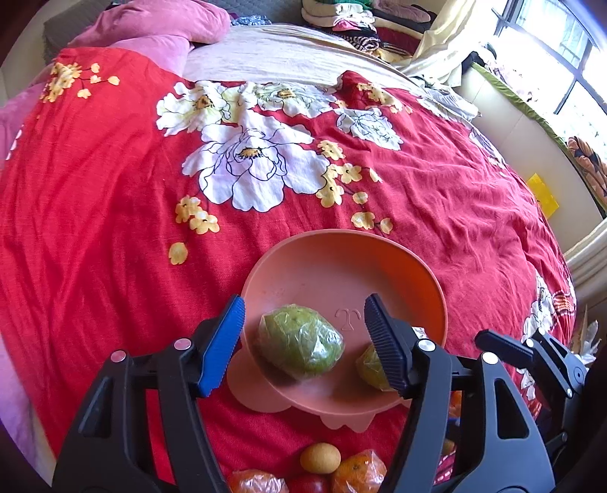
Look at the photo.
the point at column 209, row 343 camera range (millimeters) ... 77
the orange bowl at pixel column 342, row 243 camera range (millimeters) ... 177
the point at column 215, row 341 camera range (millimeters) ... 80
the point at column 286, row 162 camera range (millimeters) ... 229
